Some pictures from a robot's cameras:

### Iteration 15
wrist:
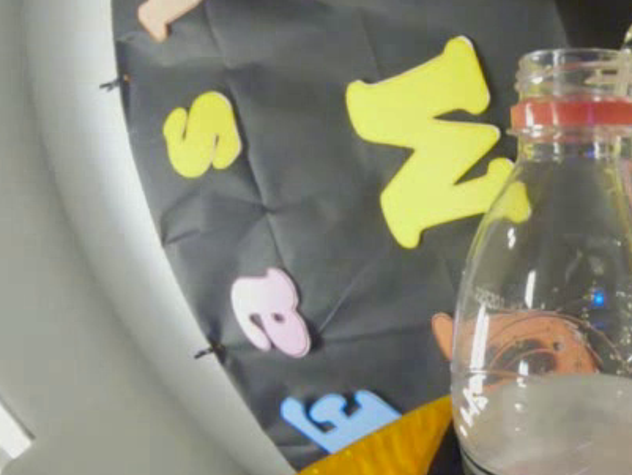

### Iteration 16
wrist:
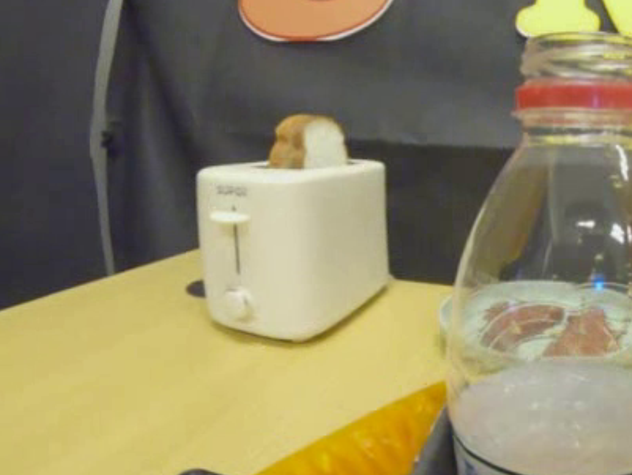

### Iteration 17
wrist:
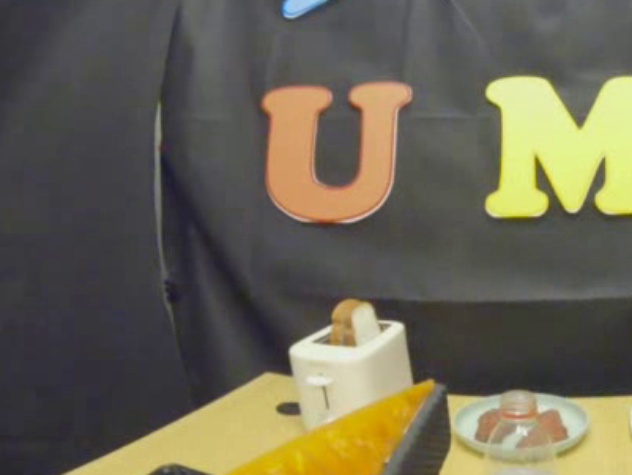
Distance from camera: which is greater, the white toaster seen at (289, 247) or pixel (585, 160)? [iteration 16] the white toaster seen at (289, 247)
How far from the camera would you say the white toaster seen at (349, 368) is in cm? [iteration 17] 68.1 cm
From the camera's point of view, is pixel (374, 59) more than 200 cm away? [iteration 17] no
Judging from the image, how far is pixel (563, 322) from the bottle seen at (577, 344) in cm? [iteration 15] 0.6 cm
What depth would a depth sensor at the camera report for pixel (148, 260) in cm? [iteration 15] 177.8 cm
